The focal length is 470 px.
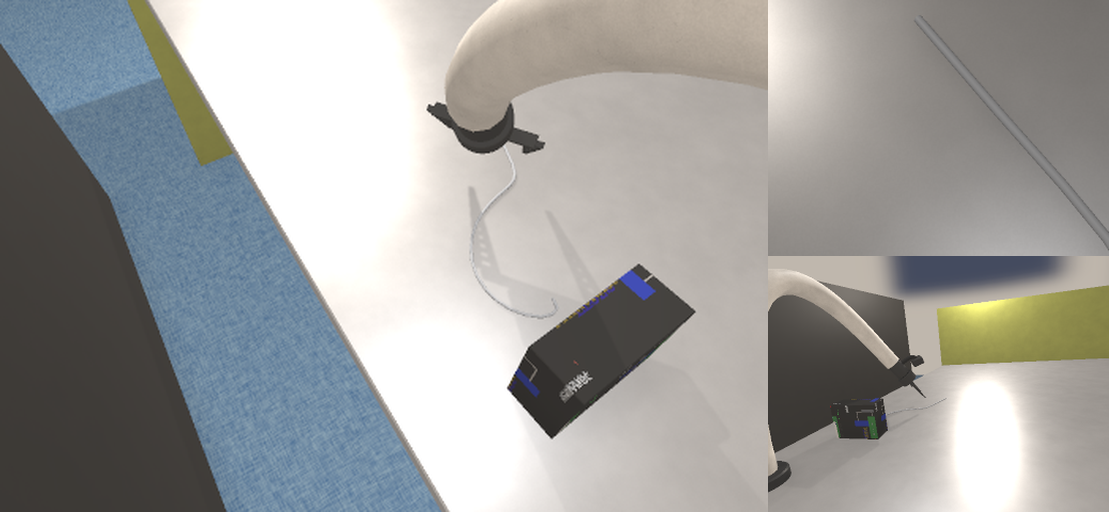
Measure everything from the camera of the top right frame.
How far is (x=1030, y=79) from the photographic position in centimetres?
16.3

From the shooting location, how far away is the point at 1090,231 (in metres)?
0.143

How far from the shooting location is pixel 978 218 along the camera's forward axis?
0.150 m

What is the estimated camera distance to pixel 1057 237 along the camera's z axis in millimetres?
144

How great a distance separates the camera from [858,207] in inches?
6.17

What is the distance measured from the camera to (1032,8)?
0.567 feet

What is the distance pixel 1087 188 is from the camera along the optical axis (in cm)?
14.8

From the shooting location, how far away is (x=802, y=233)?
0.513 feet
